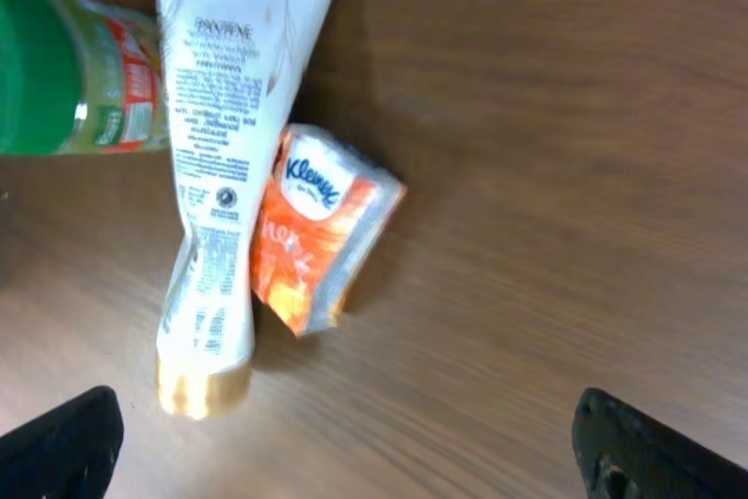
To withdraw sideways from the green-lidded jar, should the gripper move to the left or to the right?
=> Right.
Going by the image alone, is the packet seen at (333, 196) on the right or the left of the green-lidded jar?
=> Right.
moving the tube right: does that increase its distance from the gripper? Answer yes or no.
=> No.
